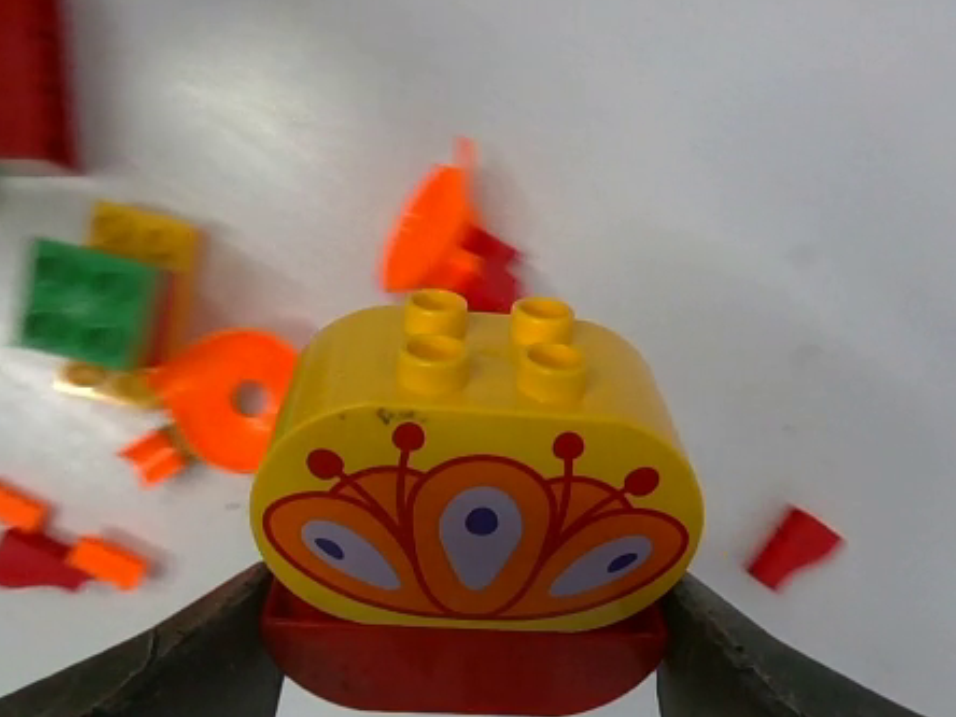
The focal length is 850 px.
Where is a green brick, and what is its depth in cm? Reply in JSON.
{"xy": [91, 300], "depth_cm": 23.8}
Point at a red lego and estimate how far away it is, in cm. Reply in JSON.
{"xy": [11, 20], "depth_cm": 24.5}
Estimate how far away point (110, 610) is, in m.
0.31
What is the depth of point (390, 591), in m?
0.12
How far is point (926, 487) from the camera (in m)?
0.34
